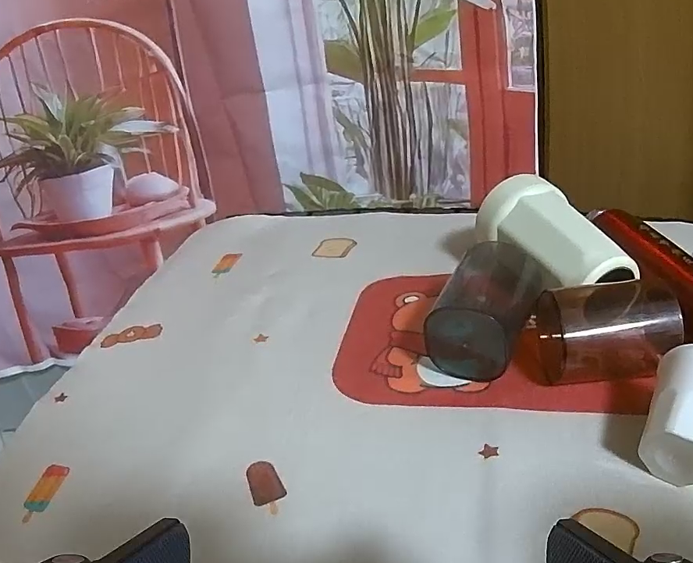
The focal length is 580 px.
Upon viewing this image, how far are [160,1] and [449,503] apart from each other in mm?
736

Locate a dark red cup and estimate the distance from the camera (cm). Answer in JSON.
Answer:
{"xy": [688, 284], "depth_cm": 38.2}

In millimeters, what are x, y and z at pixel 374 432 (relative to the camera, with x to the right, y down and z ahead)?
(18, 97, 369)

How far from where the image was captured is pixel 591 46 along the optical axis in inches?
26.55

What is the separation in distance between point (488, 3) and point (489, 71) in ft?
0.33

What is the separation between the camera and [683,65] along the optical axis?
22.89 inches

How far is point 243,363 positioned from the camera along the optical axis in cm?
45.4

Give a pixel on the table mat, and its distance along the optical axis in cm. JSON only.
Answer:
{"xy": [345, 483], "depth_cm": 33.4}

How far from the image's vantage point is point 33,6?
707 millimetres

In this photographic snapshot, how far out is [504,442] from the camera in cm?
34.7

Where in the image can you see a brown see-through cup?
(610,335)

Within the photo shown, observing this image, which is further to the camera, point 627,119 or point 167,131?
point 167,131

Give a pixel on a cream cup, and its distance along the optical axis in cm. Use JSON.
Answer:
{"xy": [556, 241], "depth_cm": 43.2}

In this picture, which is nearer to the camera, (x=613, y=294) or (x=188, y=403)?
(x=613, y=294)

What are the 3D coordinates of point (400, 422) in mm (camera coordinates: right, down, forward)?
(36, 92, 374)

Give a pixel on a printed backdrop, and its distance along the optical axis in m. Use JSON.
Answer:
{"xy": [103, 54], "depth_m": 0.757}

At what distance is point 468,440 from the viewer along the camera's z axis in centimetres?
35.1

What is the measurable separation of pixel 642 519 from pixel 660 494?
2.3cm

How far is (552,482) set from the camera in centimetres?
31.2

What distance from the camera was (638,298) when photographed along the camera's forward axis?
358 mm

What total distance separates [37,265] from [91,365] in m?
0.56

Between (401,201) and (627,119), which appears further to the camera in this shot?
(401,201)

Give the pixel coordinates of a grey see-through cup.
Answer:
(477,319)
